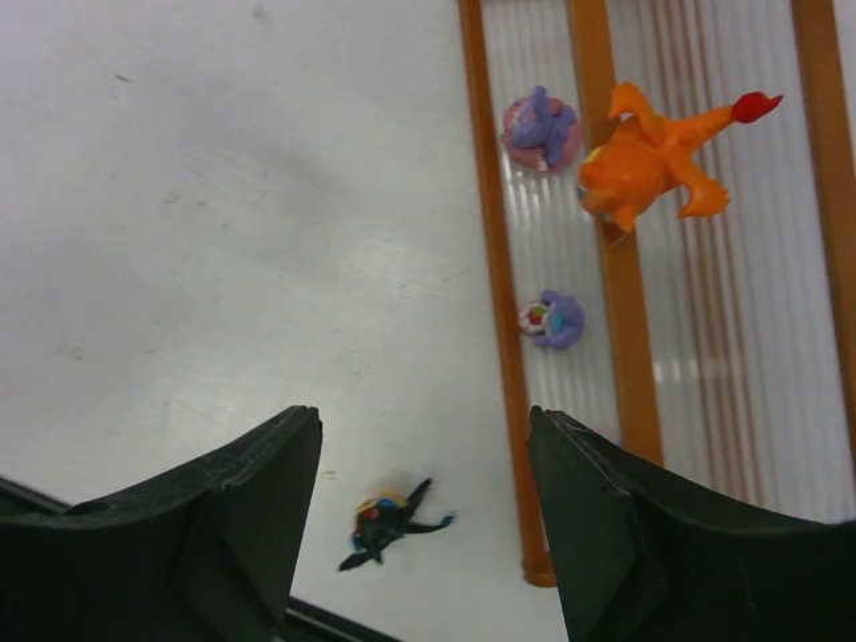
Query: After rotating the picture half a turn, is the orange toy seen at (646, 159) on the left or right of the black toy seen at (384, 518)?
Result: left
Query: Measuring the gap starting at the purple toy seen at (551, 320) and ending at the gripper, which direction would the ruler point, from the camera's view, left or right?
Result: left
Query: After a quarter turn counterclockwise, is the orange toy seen at (646, 159) below or above the black toy seen at (384, 518)?
Result: above
Query: First claim: the orange toy seen at (646, 159) is closer to the camera than the black toy seen at (384, 518). Second claim: the black toy seen at (384, 518) is closer to the camera than the orange toy seen at (646, 159). Which should be rejected, the first claim or the second claim?
Result: the second claim
Query: Moving straight from the camera at a steady speed, which of the orange toy seen at (646, 159) or the black toy seen at (384, 518) would be reached sooner?
Result: the orange toy
